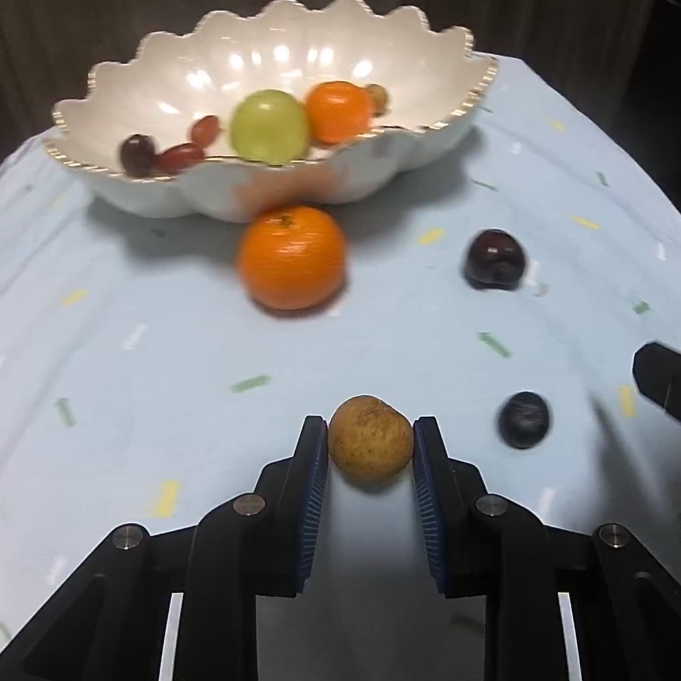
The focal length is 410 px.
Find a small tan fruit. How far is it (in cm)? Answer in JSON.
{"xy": [372, 439], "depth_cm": 11.0}
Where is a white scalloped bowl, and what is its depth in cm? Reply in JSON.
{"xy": [180, 78], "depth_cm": 27.0}
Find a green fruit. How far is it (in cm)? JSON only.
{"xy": [268, 126], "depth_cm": 20.2}
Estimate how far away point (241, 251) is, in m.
0.17
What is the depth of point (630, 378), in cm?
15.9
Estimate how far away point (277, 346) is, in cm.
17.0
